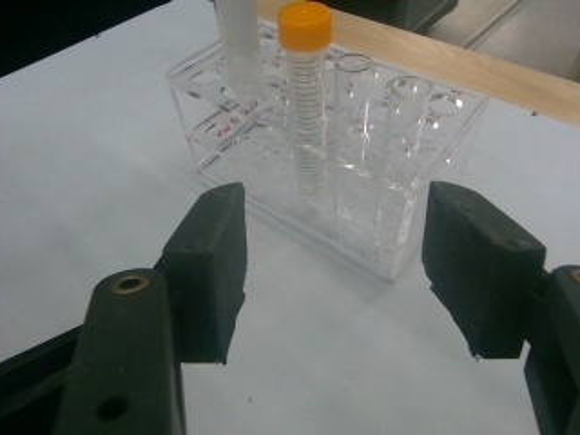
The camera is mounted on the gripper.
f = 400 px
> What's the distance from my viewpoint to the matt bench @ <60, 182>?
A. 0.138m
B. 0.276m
B. 0.276m
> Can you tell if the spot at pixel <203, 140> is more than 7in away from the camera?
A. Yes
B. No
A. Yes
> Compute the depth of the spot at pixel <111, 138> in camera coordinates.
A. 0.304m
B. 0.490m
A. 0.304m
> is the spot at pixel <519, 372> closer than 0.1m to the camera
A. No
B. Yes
A. No
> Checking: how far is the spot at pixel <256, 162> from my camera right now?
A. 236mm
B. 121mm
A. 236mm
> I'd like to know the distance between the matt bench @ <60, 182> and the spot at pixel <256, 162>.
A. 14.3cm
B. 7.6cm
A. 14.3cm
